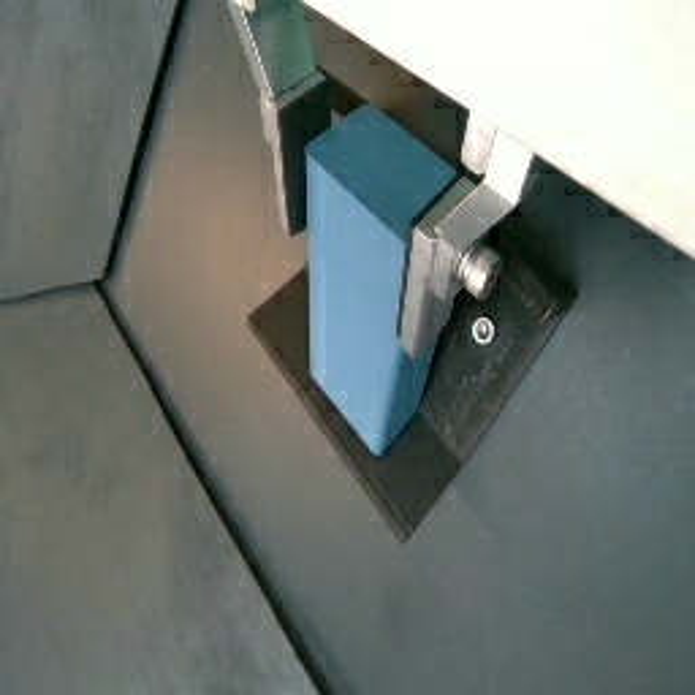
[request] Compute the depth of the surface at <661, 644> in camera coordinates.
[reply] The camera is 6.7 inches from the surface at <661, 644>.
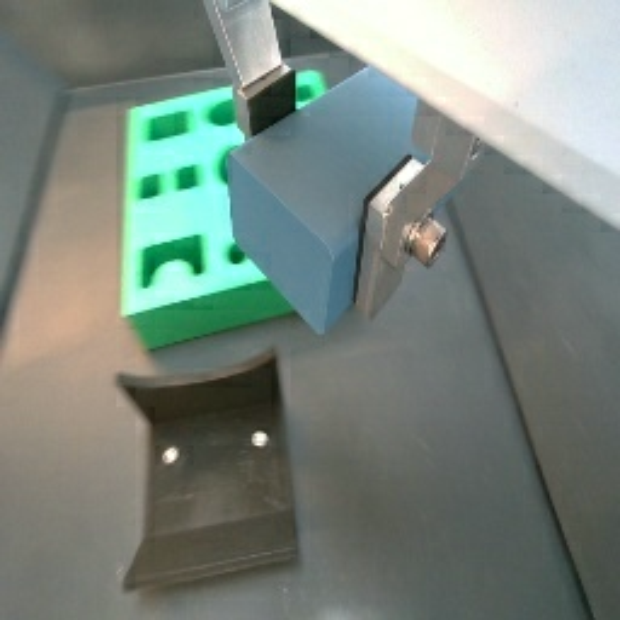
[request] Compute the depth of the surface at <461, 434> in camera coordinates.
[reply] The camera is 12.9 inches from the surface at <461, 434>.
